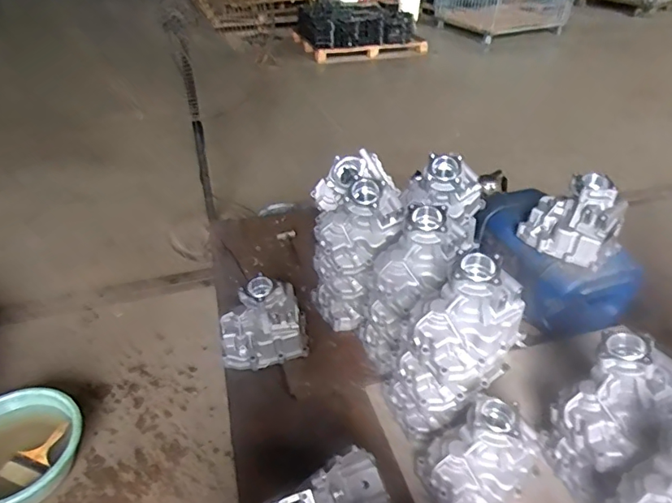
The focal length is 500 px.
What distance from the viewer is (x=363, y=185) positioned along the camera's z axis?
1.24m

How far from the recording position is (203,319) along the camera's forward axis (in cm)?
205.1

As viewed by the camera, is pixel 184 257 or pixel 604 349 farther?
pixel 184 257

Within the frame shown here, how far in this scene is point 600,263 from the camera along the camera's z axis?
4.515 ft

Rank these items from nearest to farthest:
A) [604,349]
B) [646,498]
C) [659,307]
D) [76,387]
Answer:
[646,498], [604,349], [76,387], [659,307]

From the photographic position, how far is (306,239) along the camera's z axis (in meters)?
1.90

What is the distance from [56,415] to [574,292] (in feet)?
5.30

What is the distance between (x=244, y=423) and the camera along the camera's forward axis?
125.3 cm

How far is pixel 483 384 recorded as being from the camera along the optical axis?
3.744 feet

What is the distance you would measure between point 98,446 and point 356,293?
40.81 inches

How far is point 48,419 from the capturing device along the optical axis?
5.134ft

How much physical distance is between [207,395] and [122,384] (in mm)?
347

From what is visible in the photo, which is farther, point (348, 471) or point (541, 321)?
point (541, 321)

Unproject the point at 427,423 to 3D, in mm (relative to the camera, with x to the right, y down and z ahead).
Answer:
(213, 404, 1185)

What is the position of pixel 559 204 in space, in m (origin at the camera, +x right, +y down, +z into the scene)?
(0.623, -0.130, 1.425)

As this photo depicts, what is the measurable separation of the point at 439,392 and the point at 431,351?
5.56 inches

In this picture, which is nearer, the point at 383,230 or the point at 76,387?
the point at 383,230

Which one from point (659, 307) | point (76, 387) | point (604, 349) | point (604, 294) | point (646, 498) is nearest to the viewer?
point (646, 498)

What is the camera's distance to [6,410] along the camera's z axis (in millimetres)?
1586

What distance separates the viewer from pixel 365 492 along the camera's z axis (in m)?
1.05

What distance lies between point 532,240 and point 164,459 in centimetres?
132.3

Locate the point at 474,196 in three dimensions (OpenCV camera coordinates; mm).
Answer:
(393, -155, 1436)

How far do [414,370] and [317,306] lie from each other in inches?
18.55
